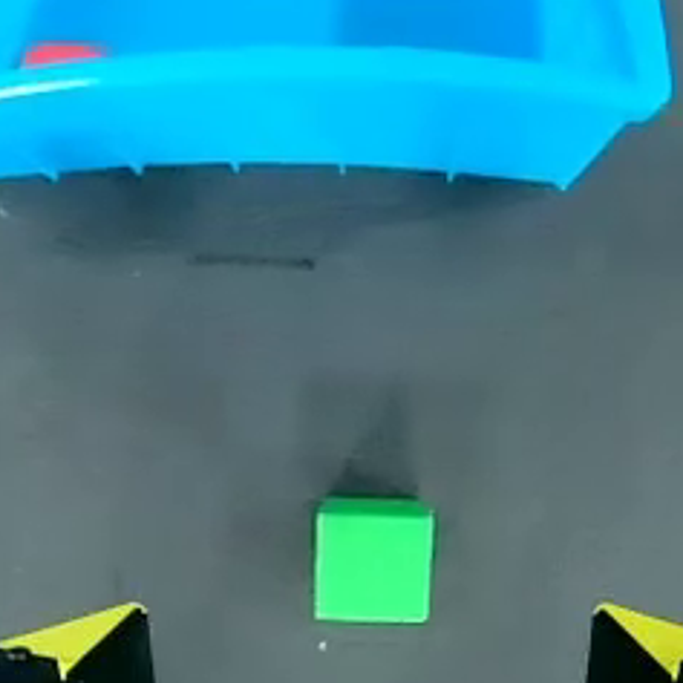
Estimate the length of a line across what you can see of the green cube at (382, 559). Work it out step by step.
Real span ≈ 2.9 cm
Edge pixels: (315, 559), (430, 559)
Span in pixels = 430 - 315 = 115 px
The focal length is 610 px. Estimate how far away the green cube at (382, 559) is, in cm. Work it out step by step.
Depth = focal length * real span / span in pixels = 610 * 2.9 / 115 = 15.4 cm
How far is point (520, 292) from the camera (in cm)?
18.2
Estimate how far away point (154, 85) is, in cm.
11.3
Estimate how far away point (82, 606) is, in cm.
17.4
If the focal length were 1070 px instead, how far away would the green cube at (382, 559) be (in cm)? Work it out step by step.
Depth = focal length * real span / span in pixels = 1070 * 2.9 / 115 = 27.0 cm
